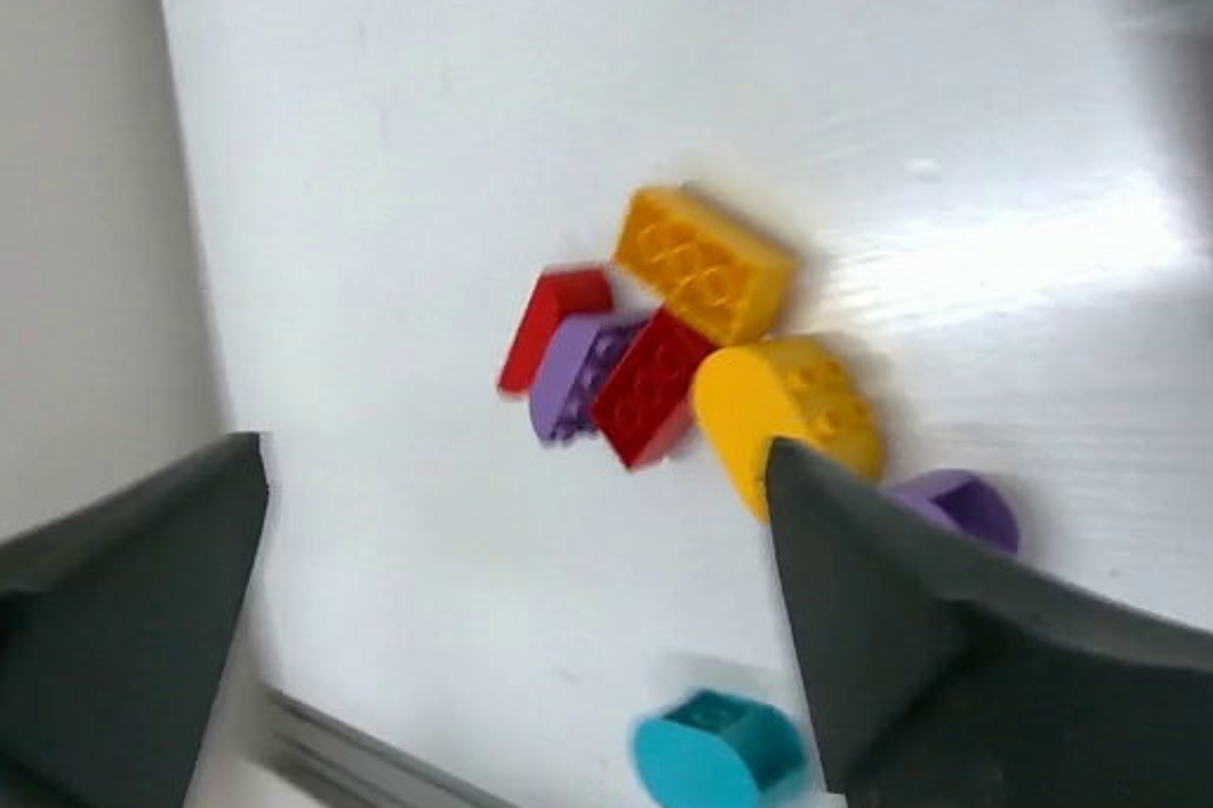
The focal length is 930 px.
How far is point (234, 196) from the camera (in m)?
0.679
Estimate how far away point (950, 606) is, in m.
0.081
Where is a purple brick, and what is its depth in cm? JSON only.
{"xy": [587, 345], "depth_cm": 35.5}
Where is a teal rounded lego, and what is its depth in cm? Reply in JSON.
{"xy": [719, 759], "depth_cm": 33.0}
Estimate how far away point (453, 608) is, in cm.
51.5
